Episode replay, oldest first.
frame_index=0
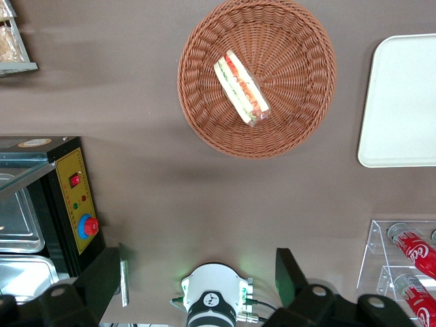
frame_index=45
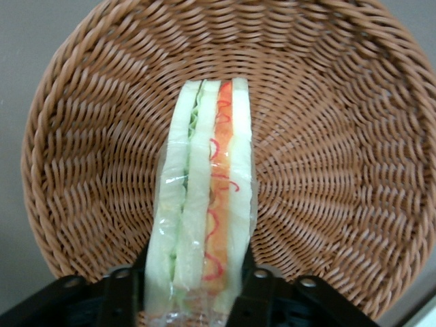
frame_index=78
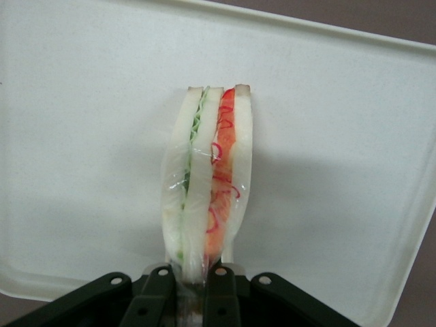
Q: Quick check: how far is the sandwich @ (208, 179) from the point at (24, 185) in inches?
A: Approximately 7.3 in.
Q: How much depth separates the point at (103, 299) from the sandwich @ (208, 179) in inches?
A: Close to 1.4 in.
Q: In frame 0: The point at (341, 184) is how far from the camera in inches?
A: About 24.4 in from the camera.
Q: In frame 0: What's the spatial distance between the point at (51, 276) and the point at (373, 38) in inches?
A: Roughly 33.9 in in a straight line.
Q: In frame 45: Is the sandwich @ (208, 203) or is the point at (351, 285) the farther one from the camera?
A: That's the point at (351, 285).
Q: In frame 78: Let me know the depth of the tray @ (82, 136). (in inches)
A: Approximately 8.5 in.
